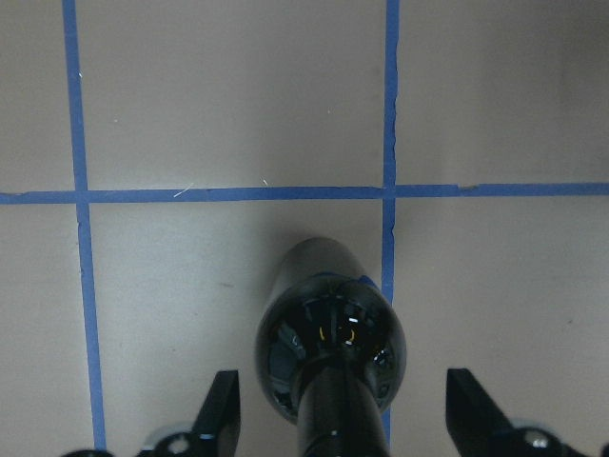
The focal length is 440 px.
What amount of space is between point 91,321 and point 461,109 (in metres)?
0.341

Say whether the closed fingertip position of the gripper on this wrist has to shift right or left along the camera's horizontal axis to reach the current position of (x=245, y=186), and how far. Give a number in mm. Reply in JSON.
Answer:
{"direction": "left", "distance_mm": 61}

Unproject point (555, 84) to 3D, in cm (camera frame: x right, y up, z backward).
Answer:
(19.0, 11.1, -33.9)

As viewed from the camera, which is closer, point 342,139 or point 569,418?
point 342,139

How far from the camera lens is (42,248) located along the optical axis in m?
0.352

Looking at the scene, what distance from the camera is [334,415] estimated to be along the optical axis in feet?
0.458

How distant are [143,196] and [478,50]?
0.926 ft

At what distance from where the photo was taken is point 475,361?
368mm

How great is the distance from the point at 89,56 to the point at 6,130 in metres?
0.088

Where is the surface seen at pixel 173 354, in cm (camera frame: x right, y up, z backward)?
(-11.2, -10.5, -36.4)

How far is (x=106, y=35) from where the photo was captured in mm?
331

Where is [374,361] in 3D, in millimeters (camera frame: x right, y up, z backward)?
(28, -57, -186)

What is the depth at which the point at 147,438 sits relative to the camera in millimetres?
362

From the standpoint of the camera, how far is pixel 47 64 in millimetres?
333

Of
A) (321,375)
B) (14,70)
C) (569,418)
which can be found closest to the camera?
(321,375)

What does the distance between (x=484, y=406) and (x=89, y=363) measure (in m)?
0.339

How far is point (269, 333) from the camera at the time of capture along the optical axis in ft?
0.655

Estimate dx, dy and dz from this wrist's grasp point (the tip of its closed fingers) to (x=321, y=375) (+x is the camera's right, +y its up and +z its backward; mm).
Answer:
(-7, 2, -8)

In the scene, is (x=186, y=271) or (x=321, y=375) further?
(x=186, y=271)

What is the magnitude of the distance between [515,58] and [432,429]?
12.18 inches

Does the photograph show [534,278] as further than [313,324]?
Yes

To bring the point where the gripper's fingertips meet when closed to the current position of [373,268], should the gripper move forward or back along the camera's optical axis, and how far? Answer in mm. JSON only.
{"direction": "forward", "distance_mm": 196}

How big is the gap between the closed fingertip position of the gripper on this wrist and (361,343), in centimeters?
3.0

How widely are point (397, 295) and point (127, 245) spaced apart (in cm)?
22.2

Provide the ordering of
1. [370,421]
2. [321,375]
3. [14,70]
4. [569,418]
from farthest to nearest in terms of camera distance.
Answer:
[569,418] > [14,70] > [321,375] > [370,421]

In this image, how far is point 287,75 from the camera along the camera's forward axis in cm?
33.6

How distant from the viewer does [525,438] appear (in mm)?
106
